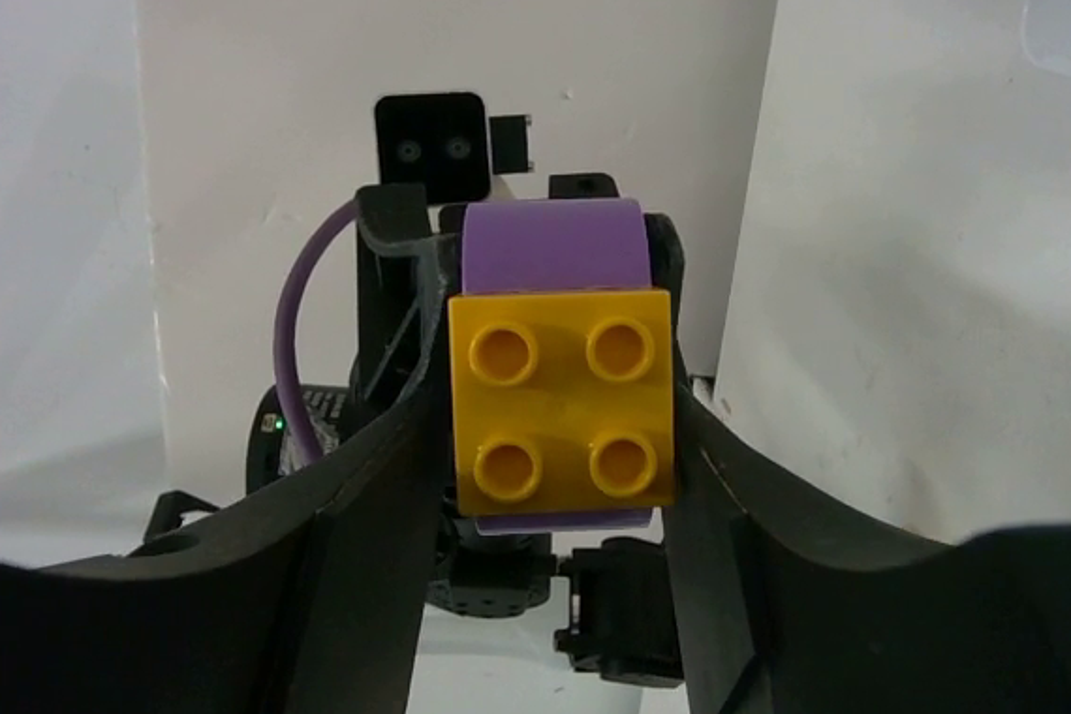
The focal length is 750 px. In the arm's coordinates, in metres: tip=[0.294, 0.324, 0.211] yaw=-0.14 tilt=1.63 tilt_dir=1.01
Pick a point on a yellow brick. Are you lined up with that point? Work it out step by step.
Yellow brick: at (558, 401)
Spot straight below the gripper: right of the image
Error right in the image ≈ 0.019 m (as if seen from straight overhead; perspective puts the point's pixel left of the landing spot)
Error up in the image ≈ -0.030 m
Image right, in the arm's axes = (cos(yaw), sin(yaw)) = (cos(-0.14), sin(-0.14)) = (0.990, -0.140)
Image up, in the arm's axes = (-sin(yaw), cos(yaw)) = (0.140, 0.990)
Move = error right × image right + error up × image up = 0.019 × (0.990, -0.140) + (-0.030) × (0.140, 0.990) = (0.015, -0.032) m
New position = tip + move = (0.294, 0.324) + (0.015, -0.032) = (0.309, 0.292) m
Length of the move = √(0.015² + (-0.032)²) = 0.035 m
Lined up (within 0.02 m)? 0.035 ≥ 0.02, so no
